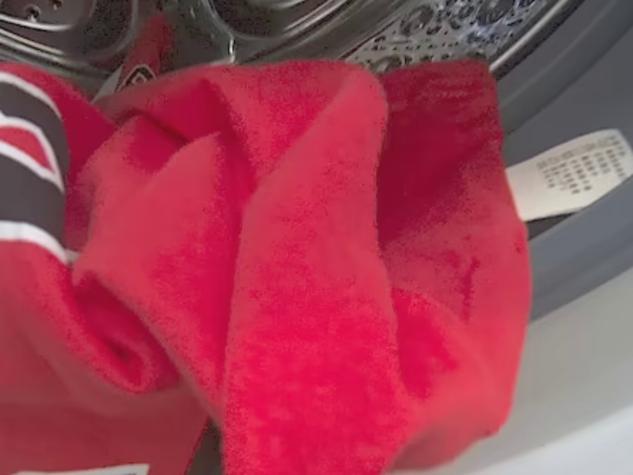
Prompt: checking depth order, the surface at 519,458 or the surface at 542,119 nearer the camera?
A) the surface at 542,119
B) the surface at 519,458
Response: A)

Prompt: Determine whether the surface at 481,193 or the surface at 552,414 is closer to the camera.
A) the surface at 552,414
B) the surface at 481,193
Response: B)

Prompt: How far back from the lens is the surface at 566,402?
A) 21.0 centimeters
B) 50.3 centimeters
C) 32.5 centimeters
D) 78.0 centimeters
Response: A)

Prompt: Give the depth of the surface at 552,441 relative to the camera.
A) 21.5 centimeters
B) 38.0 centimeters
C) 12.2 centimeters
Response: A)

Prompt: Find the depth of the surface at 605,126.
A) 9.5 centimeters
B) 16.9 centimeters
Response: B)

